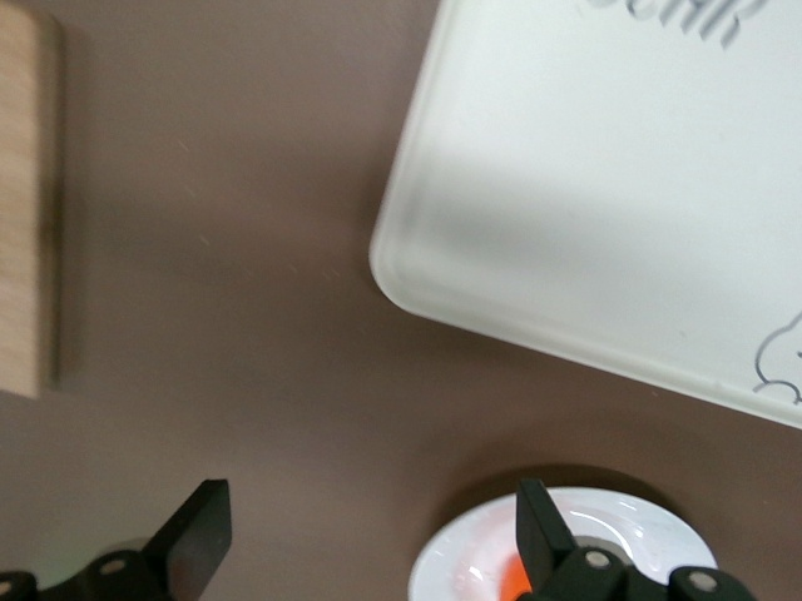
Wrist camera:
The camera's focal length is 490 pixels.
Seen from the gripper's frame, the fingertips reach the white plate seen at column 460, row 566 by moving 5.4 cm right, 16.1 cm down and 20.1 cm forward.
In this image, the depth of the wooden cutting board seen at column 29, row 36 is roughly 24.2 cm.
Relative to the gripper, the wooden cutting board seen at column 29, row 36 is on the left.
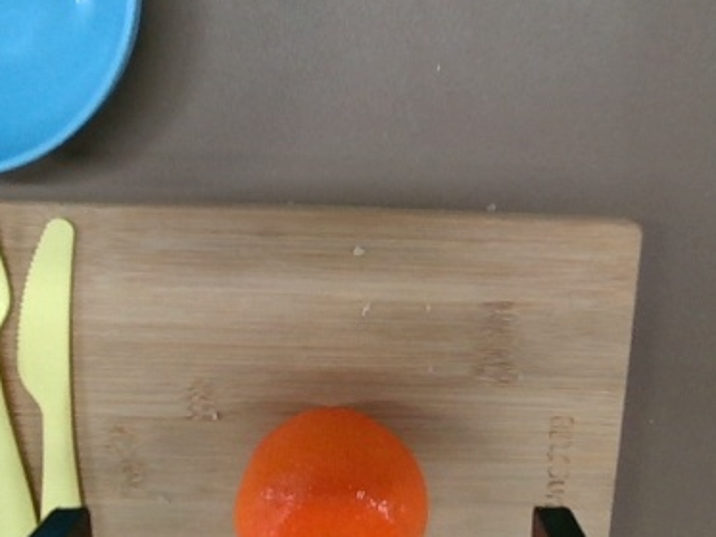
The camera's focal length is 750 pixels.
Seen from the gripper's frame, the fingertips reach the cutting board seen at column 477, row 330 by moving 5.8 cm right, 1.3 cm up and 14.6 cm forward.
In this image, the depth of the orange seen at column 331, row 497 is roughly 26.5 cm.
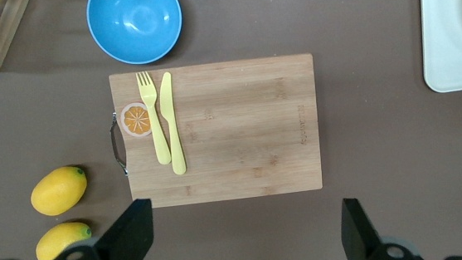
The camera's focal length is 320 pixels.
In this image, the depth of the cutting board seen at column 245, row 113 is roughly 53.2 cm.
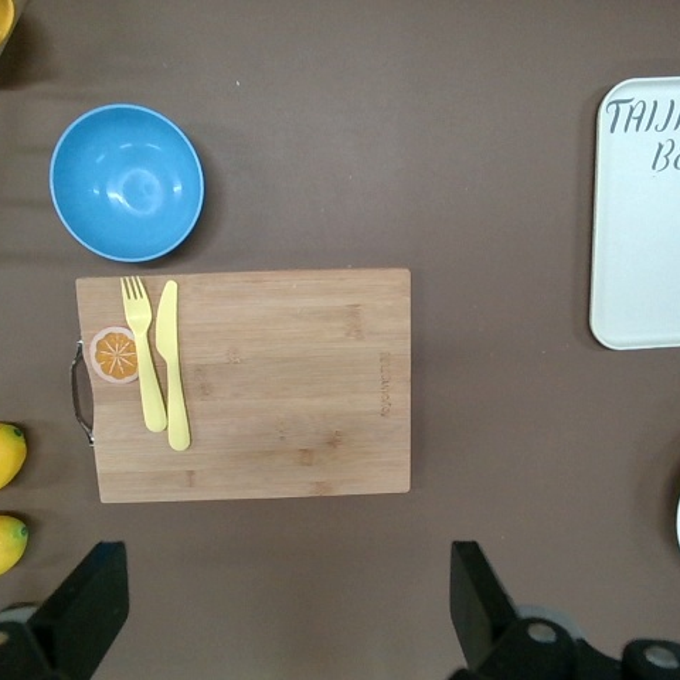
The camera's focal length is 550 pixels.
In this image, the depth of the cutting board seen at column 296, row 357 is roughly 55.5 cm.
